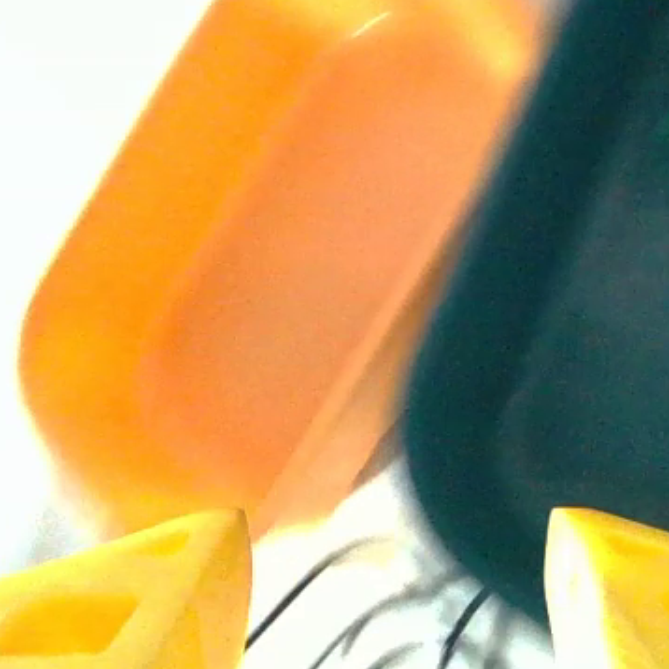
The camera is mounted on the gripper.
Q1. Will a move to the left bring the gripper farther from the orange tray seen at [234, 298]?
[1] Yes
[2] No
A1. [2] No

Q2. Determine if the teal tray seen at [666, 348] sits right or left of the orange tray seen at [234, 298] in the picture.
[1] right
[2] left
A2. [1] right

